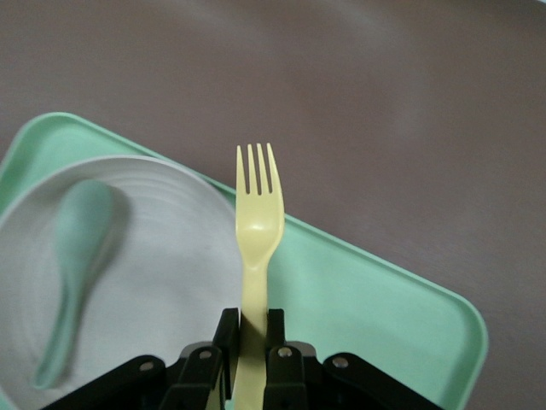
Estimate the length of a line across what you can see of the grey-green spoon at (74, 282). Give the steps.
Physical size: about 13.8 cm
Edge pixels: (62, 372), (89, 180)
Size in the image = sqrt((89 - 62)^2 + (372 - 180)^2) = 194 px
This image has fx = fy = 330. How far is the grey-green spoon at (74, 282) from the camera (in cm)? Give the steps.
Distance from the camera = focal length * physical size / size in the image = 330 * 13.8 / 194 = 23.5 cm
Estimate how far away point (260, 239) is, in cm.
16.7
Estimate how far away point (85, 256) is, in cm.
23.0
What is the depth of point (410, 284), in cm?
24.6
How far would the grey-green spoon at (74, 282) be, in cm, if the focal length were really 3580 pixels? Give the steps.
Distance from the camera = focal length * physical size / size in the image = 3580 * 13.8 / 194 = 254.7 cm
